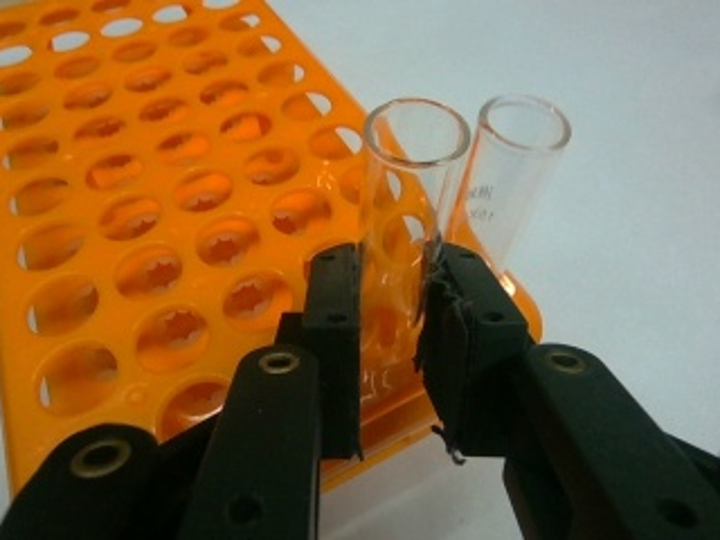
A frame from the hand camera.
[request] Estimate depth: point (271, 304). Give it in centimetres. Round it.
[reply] approx. 13 cm
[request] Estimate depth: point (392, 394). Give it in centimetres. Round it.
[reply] approx. 10 cm
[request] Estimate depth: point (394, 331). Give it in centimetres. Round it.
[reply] approx. 9 cm
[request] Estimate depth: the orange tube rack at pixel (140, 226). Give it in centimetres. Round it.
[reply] approx. 15 cm
